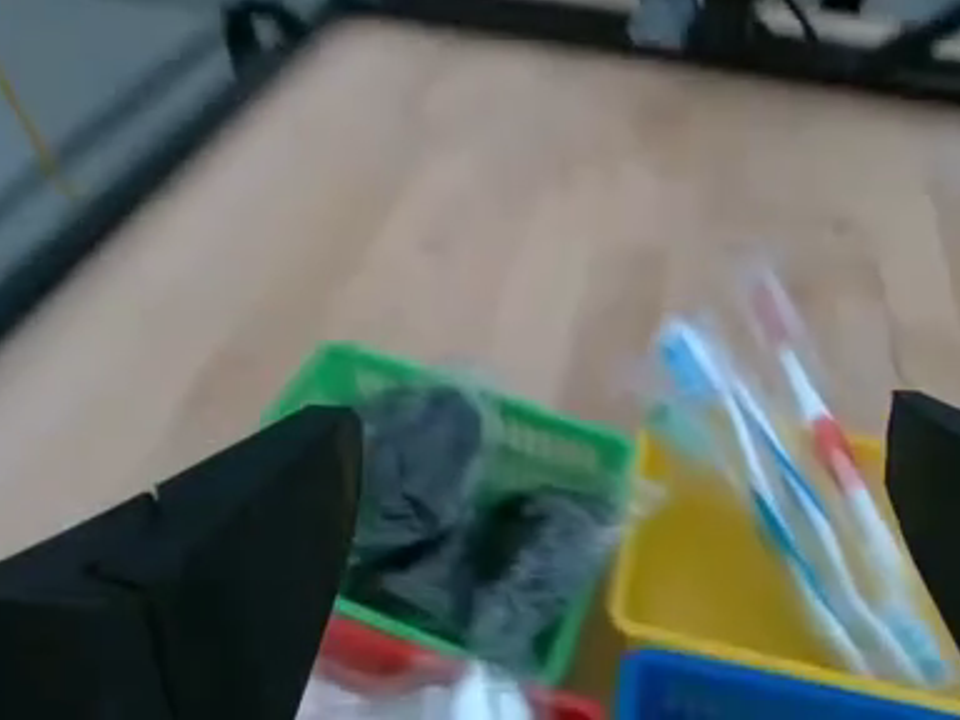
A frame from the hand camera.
<question>What's the distance between the gripper's fingertips and the toothbrush at [686, 361]?</question>
<answer>~23.6 centimeters.</answer>
